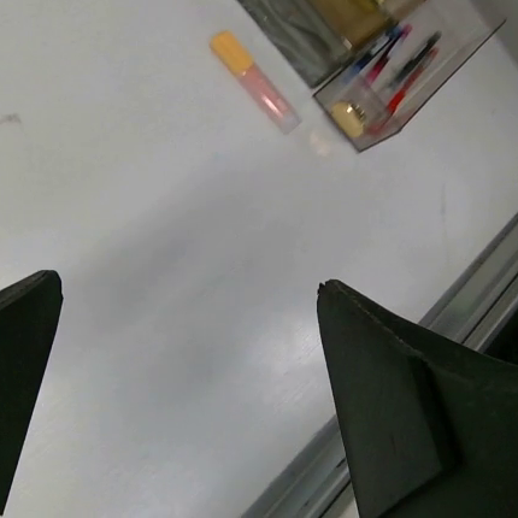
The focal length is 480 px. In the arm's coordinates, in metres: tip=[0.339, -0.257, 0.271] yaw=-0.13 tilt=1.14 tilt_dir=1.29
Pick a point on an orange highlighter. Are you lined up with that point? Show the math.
Orange highlighter: pixel (225, 45)
Spot straight below the gripper: (103, 320)
Offset right in the image ≈ 0.096 m
Offset up in the image ≈ 0.259 m
Image right, in the arm's axes = (cos(yaw), sin(yaw)) = (cos(-0.13), sin(-0.13)) = (0.992, -0.130)
Image up, in the arm's axes = (-sin(yaw), cos(yaw)) = (0.130, 0.992)
Move = offset right * image right + offset up * image up = 0.096 * (0.992, -0.130) + 0.259 * (0.130, 0.992) = (0.129, 0.244) m
Goal = tip + move = (0.339, -0.257) + (0.129, 0.244) = (0.468, -0.013) m
Distance to move = sqrt(0.129^2 + 0.244^2) = 0.276 m
Lined up (within 0.02 m)? 0.276 >= 0.02, so no
